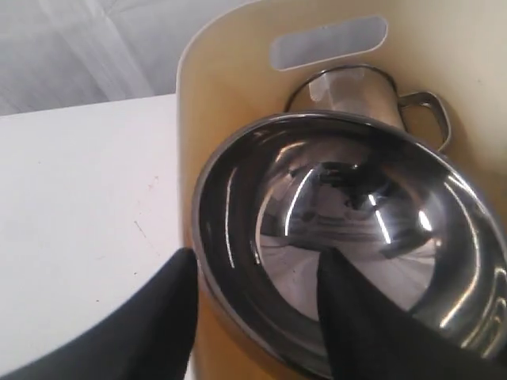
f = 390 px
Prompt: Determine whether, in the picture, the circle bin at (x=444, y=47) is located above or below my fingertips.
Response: The circle bin at (x=444, y=47) appears above the fingertips in the picture.

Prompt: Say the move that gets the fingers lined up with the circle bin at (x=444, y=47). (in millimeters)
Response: I'd say 116 mm to the right and 59 mm up.

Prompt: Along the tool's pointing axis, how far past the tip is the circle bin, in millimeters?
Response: It's 152 mm.

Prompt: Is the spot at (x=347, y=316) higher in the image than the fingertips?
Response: No.

